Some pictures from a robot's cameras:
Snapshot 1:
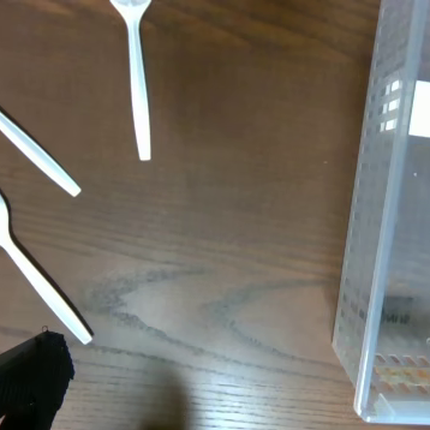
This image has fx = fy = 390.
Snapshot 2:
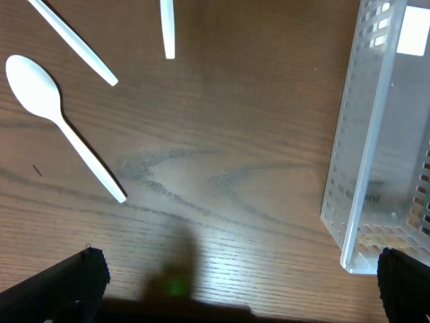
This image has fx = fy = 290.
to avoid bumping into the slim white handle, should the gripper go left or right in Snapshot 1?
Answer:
Right
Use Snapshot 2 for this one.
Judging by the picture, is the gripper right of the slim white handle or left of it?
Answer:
Right
